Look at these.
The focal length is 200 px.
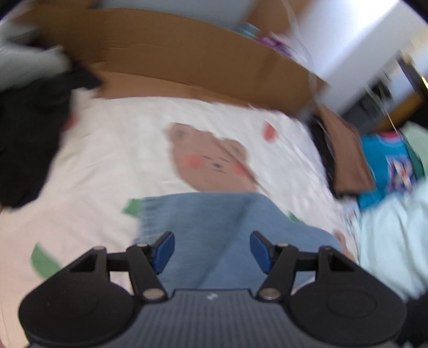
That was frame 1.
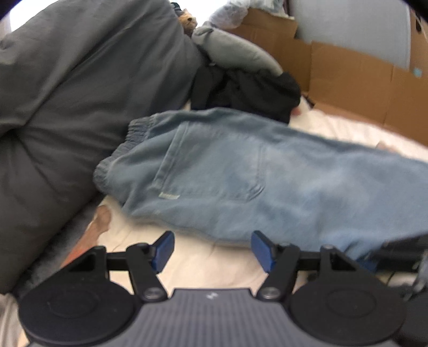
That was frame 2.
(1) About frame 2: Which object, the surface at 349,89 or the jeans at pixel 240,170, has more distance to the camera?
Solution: surface at 349,89
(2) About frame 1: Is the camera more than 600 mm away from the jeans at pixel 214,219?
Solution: no
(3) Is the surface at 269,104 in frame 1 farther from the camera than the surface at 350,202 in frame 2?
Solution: yes
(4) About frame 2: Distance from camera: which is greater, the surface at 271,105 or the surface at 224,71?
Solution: surface at 224,71
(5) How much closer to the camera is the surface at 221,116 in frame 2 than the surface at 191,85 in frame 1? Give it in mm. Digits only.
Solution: 211
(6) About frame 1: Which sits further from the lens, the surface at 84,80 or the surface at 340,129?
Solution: surface at 340,129
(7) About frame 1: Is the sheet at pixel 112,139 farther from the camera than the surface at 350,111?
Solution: no
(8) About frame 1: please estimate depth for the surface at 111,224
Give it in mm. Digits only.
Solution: 294
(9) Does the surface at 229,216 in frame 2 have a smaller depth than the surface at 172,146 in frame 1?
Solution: yes
